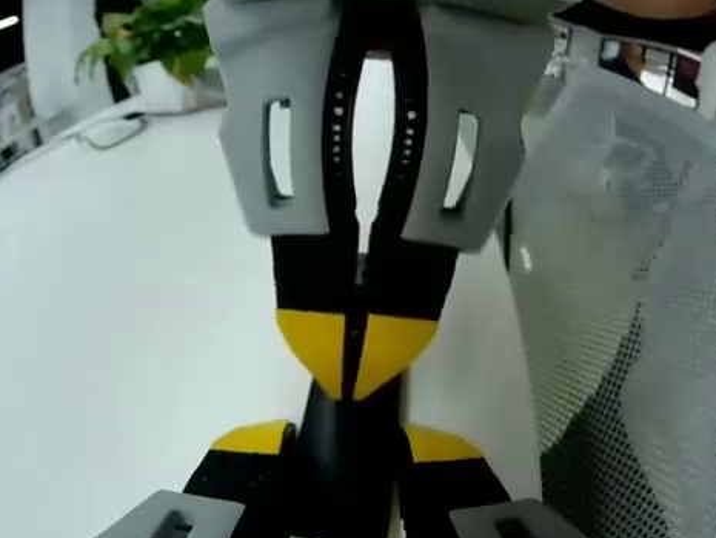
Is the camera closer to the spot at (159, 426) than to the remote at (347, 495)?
no
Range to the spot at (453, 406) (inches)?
about 5.3 in
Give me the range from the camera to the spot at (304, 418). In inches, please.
about 4.8 in
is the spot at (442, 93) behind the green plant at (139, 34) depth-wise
no
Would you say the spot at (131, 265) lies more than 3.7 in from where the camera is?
yes
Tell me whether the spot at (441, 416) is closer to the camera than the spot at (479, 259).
yes
